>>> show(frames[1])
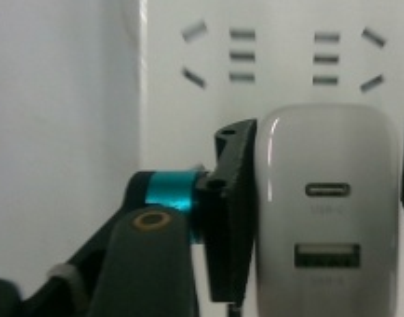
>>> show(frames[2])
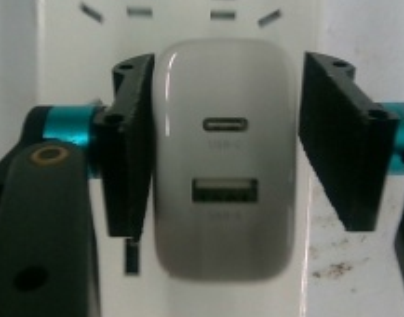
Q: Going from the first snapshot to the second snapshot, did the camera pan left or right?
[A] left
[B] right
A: B
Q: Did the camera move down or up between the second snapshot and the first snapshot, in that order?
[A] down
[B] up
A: B
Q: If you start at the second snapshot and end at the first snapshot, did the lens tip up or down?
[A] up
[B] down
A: A
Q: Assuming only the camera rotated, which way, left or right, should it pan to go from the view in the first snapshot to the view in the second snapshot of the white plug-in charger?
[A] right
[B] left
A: A
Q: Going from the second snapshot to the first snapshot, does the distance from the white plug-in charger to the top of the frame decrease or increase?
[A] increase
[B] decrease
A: A
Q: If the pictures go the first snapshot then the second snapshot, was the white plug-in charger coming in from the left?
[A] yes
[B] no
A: B
